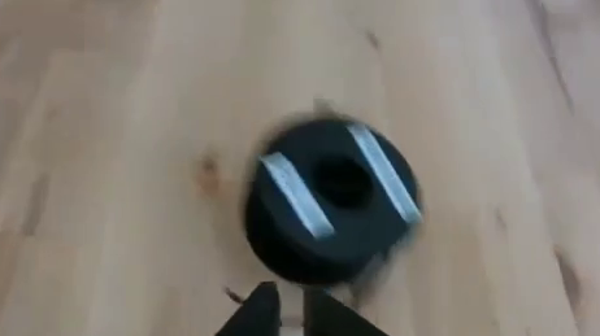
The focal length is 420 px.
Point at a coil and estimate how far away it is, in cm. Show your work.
Position in the image: (333, 200)
Edge pixels: (266, 266), (384, 138)
Size in the image = sqrt((384 - 266)^2 + (266 - 138)^2) = 174 px
Physical size: about 7.2 cm
Distance from the camera = focal length * physical size / size in the image = 420 * 7.2 / 174 = 17.4 cm
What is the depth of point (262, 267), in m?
0.18
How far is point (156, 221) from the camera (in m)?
0.18
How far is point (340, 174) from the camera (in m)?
0.17
